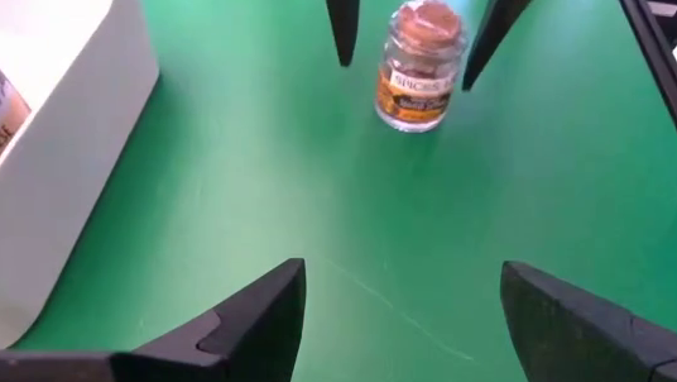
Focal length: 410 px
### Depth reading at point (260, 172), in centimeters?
Roughly 20.4 centimeters from the viewpoint.

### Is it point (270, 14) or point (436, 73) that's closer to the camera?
The closer one is point (436, 73).

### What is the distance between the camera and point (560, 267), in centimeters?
It's 18.2 centimeters away.

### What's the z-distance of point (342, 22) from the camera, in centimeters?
20.3 centimeters, roughly.

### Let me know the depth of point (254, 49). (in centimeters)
Somewhere near 25.4 centimeters.

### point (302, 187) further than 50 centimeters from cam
no

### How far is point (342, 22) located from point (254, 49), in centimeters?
Approximately 7.4 centimeters.

